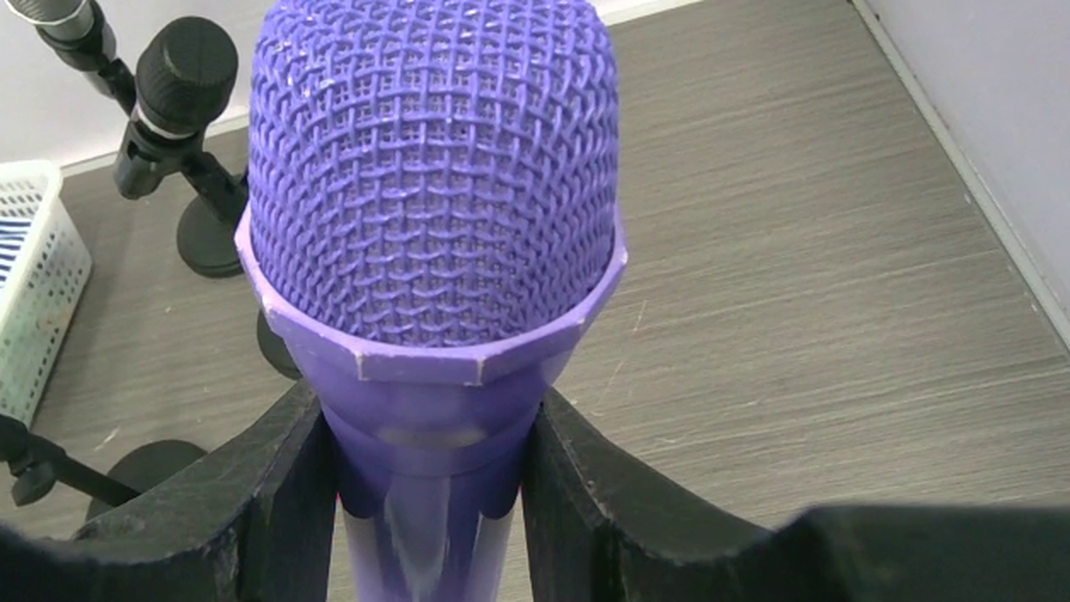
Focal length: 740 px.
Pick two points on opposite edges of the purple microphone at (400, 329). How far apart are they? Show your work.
Real size ≈ 3.7 cm
Edges: (282, 336), (591, 319)
Apparent size = √((591 − 282)² + (336 − 319)²) = 309 px
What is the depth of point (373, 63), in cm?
7.5
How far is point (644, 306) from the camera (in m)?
0.529
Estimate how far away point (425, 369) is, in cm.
8.5
